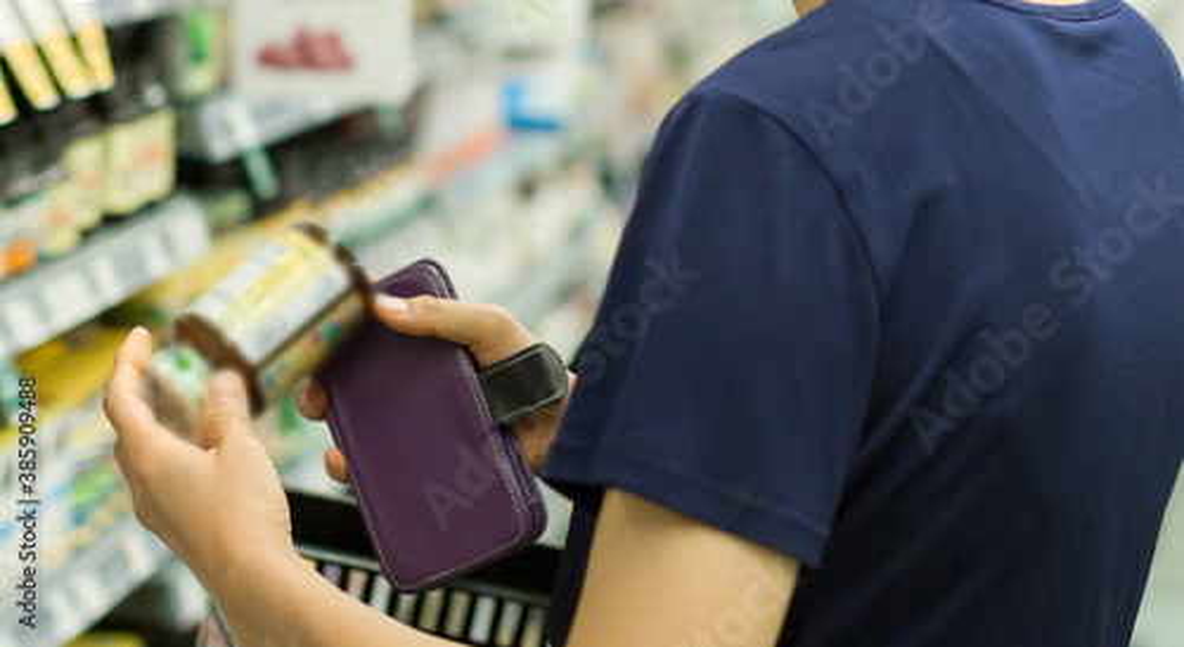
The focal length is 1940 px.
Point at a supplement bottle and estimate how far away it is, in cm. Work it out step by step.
Position in the image: (261, 325)
Endpoints: (155, 404), (354, 259)
Size in the image = √((354 - 155)² + (404 - 259)²) = 246 px
Real size ≈ 11.1 cm
Depth = focal length × real size / size in the image = 1940 × 11.1 / 246 = 87.5 cm
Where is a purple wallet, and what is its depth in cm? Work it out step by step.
Position in the image: (427, 449)
Endpoints: (375, 285), (467, 572)
Size in the image = √((467 - 375)² + (572 - 285)²) = 301 px
Real size ≈ 14.4 cm
Depth = focal length × real size / size in the image = 1940 × 14.4 / 301 = 92.8 cm
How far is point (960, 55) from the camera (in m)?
0.746
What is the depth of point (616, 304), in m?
0.748
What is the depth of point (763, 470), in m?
0.710
